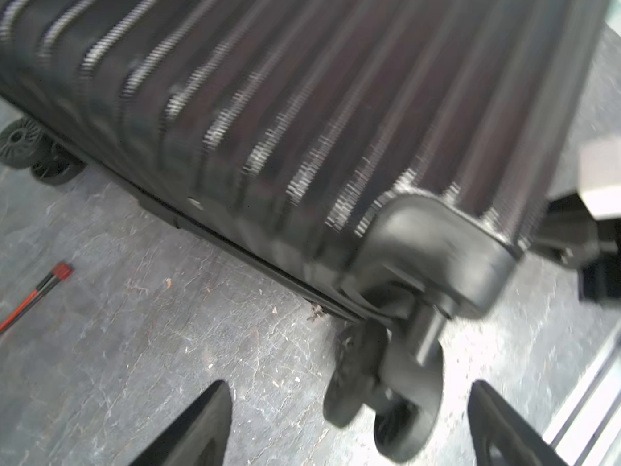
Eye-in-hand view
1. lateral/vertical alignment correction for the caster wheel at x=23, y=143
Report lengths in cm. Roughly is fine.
30 cm left, 3 cm up
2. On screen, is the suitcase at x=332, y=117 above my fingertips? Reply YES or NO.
YES
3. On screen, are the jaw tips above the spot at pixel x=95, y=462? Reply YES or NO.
YES
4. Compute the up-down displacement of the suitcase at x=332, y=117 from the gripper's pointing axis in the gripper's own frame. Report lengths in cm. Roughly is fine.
7 cm up
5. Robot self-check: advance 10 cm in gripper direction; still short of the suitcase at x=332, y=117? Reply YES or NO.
NO
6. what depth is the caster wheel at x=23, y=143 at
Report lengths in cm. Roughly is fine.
approximately 28 cm
